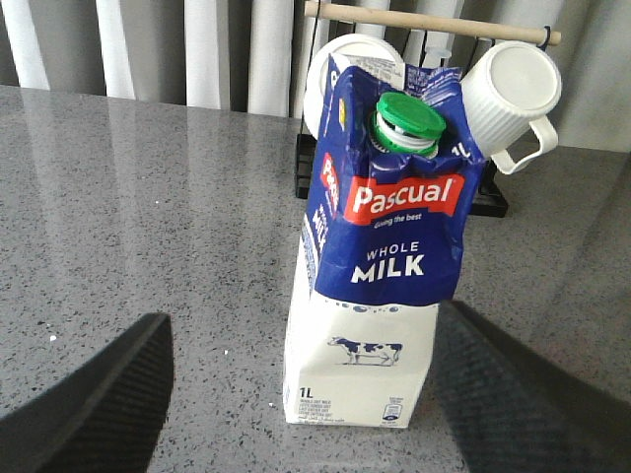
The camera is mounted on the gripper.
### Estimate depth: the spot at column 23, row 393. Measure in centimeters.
28.8 cm

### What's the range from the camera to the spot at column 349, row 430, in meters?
0.291 m

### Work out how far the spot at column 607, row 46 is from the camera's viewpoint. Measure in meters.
0.634 m

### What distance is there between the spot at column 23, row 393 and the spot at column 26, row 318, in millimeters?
63 mm

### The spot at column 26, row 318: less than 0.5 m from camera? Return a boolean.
true

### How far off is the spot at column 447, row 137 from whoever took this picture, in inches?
8.2 in

